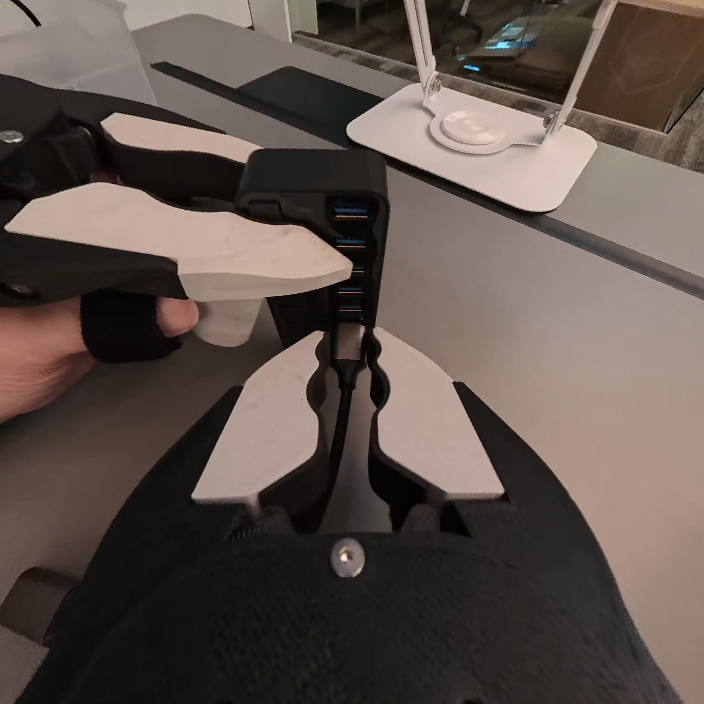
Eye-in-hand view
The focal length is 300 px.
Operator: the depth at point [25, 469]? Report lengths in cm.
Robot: approximately 14.8 centimetres
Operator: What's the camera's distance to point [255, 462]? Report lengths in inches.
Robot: approximately 2.8 inches
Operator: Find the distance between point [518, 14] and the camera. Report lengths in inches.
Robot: approximately 109.8 inches
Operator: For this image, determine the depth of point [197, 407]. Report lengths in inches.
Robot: approximately 6.5 inches
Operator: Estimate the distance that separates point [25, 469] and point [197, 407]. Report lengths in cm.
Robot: approximately 8.4 centimetres
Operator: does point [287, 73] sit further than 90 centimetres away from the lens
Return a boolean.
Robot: false
